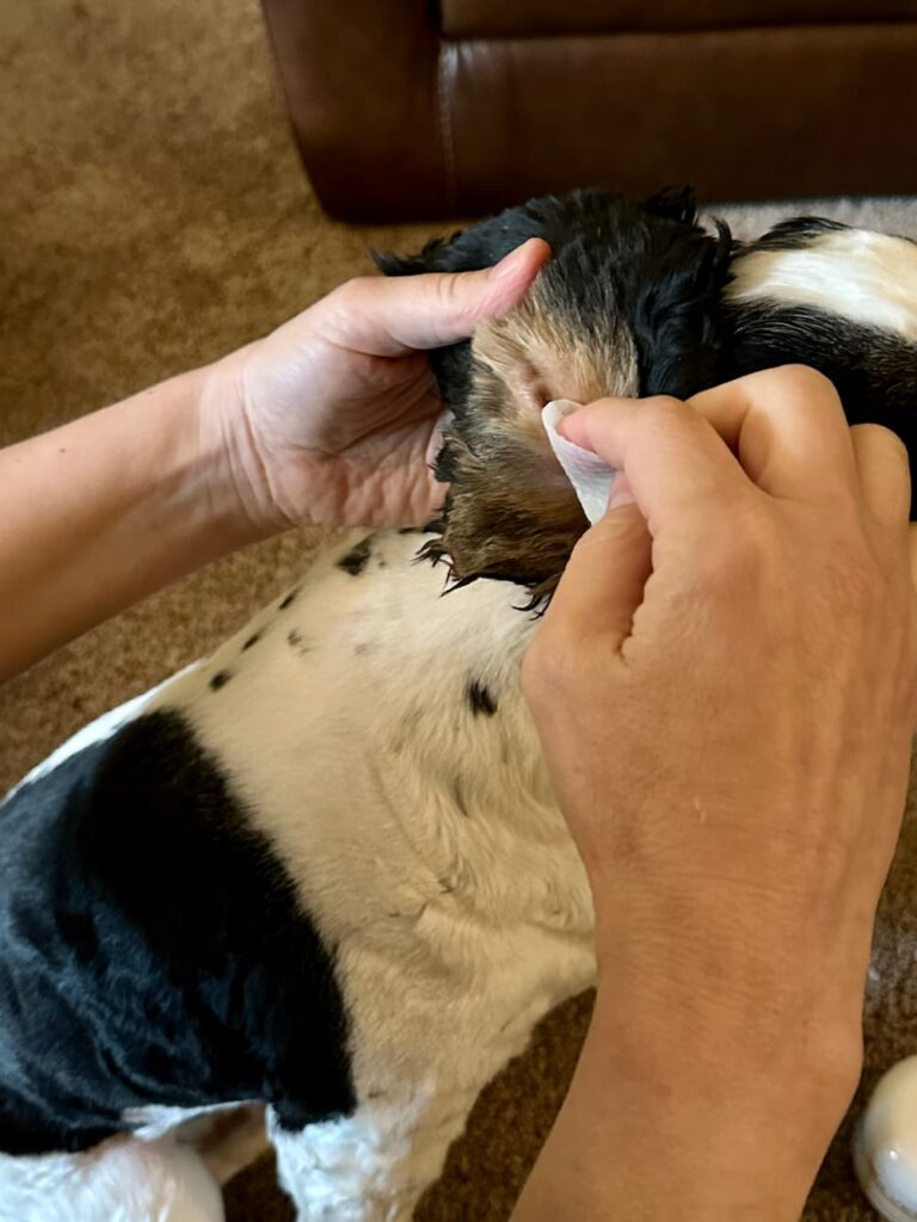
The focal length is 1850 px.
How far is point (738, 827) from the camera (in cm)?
47.5
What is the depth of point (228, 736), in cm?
63.7
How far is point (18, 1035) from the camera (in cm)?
64.2
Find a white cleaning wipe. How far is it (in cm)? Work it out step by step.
Location: (578, 462)
Edge pixels: (551, 402), (604, 514)
Span in the image = √((604 − 551)² + (514 − 402)²) = 124 px
True span ≈ 3.6 cm
Depth = focal length × true span / span in the image = 1850 × 3.6 / 124 = 53.7 cm
